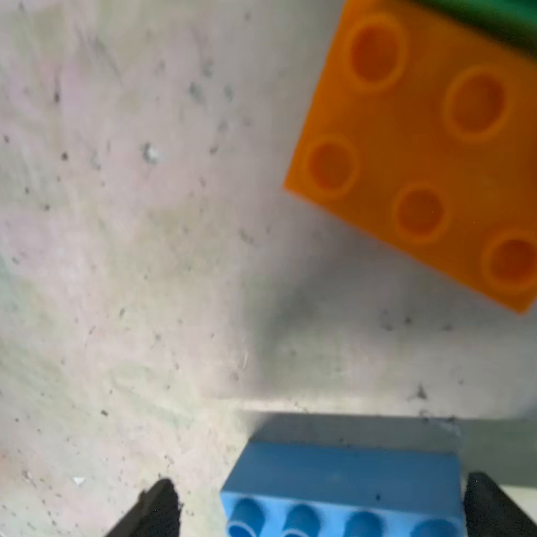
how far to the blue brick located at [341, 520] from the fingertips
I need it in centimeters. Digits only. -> 1.0
